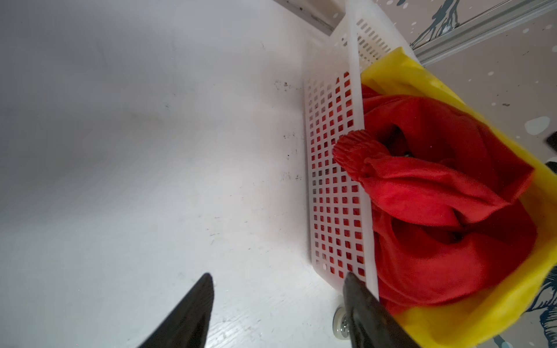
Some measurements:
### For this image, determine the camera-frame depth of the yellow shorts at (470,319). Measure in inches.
4.9 in.

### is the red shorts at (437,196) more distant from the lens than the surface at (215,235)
Nope.

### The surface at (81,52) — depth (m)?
0.145 m.

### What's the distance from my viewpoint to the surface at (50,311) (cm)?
12.2 cm.

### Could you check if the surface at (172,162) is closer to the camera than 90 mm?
Nope.

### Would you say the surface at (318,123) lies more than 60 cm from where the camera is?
Nope.

